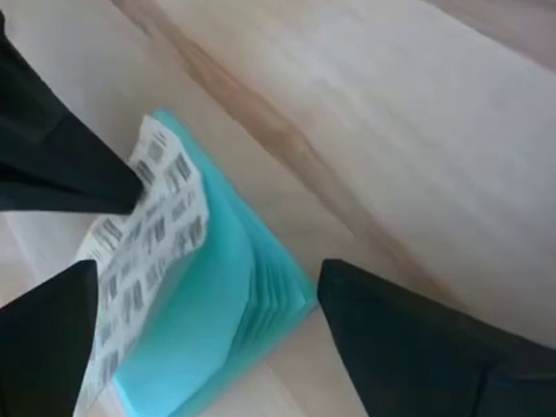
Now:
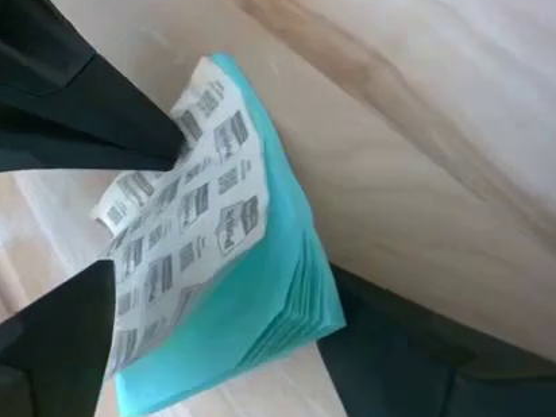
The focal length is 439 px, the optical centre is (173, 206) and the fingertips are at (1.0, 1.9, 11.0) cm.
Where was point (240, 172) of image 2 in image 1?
[187, 201]
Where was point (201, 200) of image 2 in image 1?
[159, 230]
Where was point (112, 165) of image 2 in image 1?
[80, 208]
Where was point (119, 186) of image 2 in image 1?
[94, 236]
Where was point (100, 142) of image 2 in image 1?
[72, 189]
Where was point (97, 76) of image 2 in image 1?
[69, 131]
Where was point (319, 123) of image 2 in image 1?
[248, 174]
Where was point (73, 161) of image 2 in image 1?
[45, 204]
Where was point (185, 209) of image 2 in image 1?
[148, 241]
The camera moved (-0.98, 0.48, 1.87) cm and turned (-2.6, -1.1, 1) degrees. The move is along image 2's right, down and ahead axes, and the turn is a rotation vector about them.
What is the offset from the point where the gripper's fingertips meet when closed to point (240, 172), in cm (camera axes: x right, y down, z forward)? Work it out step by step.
Same point in image 1: (187, 201)
Lens distortion: small
Corrected for the turn = (187, 201) rotated by (2.6, 1.1, -1) degrees = (195, 181)
Shift in x = 195 - 240 = -45 px
Pixels from centre = 195 - 173 = 22 px
Depth = (focal length · move right - pixels from centre · move ahead) / shift = (439 · (-0.98) - 22 · 1.87) / (-45) = (-430.22 - 41.14) / (-45) = -471.36 / (-45) = 10.5 cm
Right of the camera = (x - centre x) · depth / focal length = (240 - 173) · 10.5 / 439 = 1.6 cm
Down from the camera = (y - centre y) · depth / focal length = (172 - 206) · 10.5 / 439 = -0.8 cm
From the fingertips = (right, down, depth) - fingertips = (1.6, -0.8, 10.5) - (1.0, 1.9, 11.0) = (0.6, -2.7, -0.5) cm
Between the fingers? no
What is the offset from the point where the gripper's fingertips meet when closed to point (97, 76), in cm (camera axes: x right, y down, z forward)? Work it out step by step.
Same point in image 1: (69, 131)
Lens distortion: small
Corrected for the turn = (69, 131) rotated by (2.6, 1.1, -1) degrees = (76, 112)
Shift in y = 112 - 76 = 36 px
Pixels from centre = 112 - 206 = -94 px
Depth = (focal length · move down - pixels from centre · move ahead) / shift = (439 · 0.48 - (-94) · 1.87) / 36 = (210.72 - (-175.78)) / 36 = 386.5 / 36 = 10.7 cm
Right of the camera = (x - centre x) · depth / focal length = (97 - 173) · 10.7 / 439 = -1.9 cm
Down from the camera = (y - centre y) · depth / focal length = (76 - 206) · 10.7 / 439 = -3.2 cm
From the fingertips = (right, down, depth) - fingertips = (-1.9, -3.2, 10.7) - (1.0, 1.9, 11.0) = (-2.9, -5.1, -0.3) cm
Between the fingers? no
